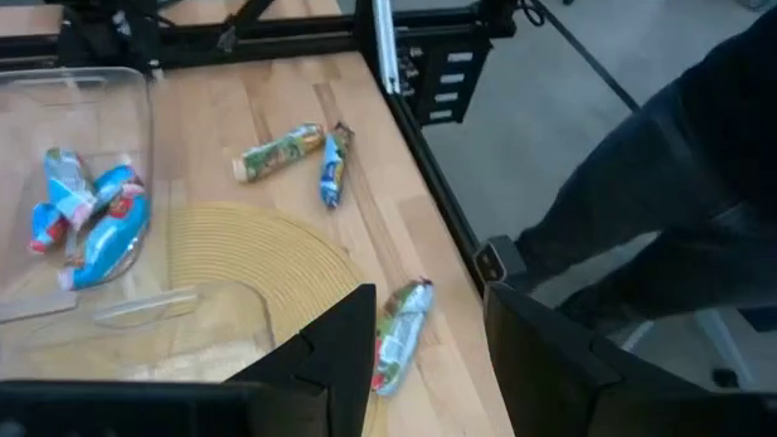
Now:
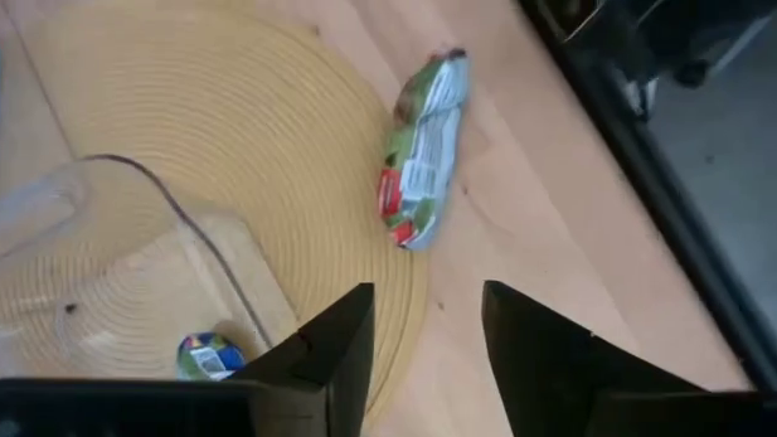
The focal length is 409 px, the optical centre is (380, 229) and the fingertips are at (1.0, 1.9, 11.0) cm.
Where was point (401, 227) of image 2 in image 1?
[375, 376]
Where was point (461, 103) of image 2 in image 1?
[425, 311]
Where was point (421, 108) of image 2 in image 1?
[401, 307]
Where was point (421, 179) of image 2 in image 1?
[393, 349]
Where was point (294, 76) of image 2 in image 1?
[326, 270]
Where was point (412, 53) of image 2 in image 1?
[400, 277]
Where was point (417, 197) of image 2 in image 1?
[389, 360]
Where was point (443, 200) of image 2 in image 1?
[404, 368]
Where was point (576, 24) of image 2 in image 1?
[494, 282]
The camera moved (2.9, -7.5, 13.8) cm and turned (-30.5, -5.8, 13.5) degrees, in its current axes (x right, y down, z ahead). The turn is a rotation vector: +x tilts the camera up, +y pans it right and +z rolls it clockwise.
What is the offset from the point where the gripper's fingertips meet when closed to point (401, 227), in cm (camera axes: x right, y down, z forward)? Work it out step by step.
Same point in image 1: (375, 376)
Lens distortion: small
Corrected for the turn = (375, 376) rotated by (30.5, 5.8, -13.5) degrees = (424, 146)
Shift in y = 146 − 227 = -81 px
Pixels from centre = 146 − 229 = -83 px
Depth = (focal length × move down − pixels from centre × move ahead) / shift = (409 × (-7.5) − (-83) × 13.8) / (-81) = (-3067.5 − (-1145.4)) / (-81) = -1922.1 / (-81) = 23.7 cm
Right of the camera = (x − centre x) × depth / focal length = (401 − 380) × 23.7 / 409 = 1.2 cm
Down from the camera = (y − centre y) × depth / focal length = (227 − 229) × 23.7 / 409 = -0.1 cm
From the fingertips = (right, down, depth) − fingertips = (1.2, -0.1, 23.7) − (1.0, 1.9, 11.0) = (0.2, -2.0, 12.7) cm
If I closed now, would that point be between the fingertips? no
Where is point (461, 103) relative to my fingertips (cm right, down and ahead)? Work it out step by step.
Same point in image 1: (425, 311)
Lens distortion: small
Corrected for the turn = (425, 311) rotated by (30.5, 5.8, -13.5) degrees = (463, 69)
Shift in y = 69 − 103 = -34 px
Pixels from centre = 69 − 229 = -160 px
Depth = (focal length × move down − pixels from centre × move ahead) / shift = (409 × (-7.5) − (-160) × 13.8) / (-34) = (-3067.5 − (-2208)) / (-34) = -859.5 / (-34) = 25.3 cm
Right of the camera = (x − centre x) × depth / focal length = (461 − 380) × 25.3 / 409 = 5.0 cm
Down from the camera = (y − centre y) × depth / focal length = (103 − 229) × 25.3 / 409 = -7.8 cm
From the fingertips = (right, down, depth) − fingertips = (5.0, -7.8, 25.3) − (1.0, 1.9, 11.0) = (4.0, -9.7, 14.3) cm
If I closed now, would that point be between the fingertips? no
